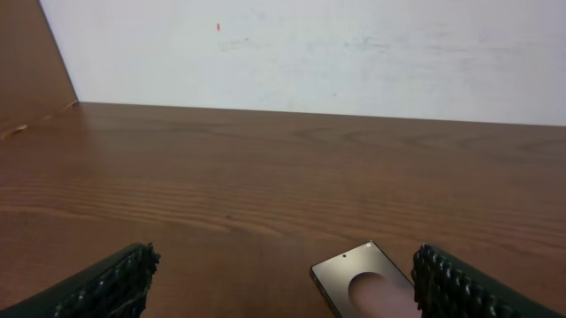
Robot self-check: advance 0.04 m in gripper direction; still short of the phone at pixel [366, 288]? Answer in JSON.

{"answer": true}

Right or left: which way to slide the gripper toward the phone at pixel [366, 288]? Answer in JSON.

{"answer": "right"}

In the wrist-mounted camera's frame, is an up or a down shift needed to point at the phone at pixel [366, 288]? Answer in JSON.

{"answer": "down"}

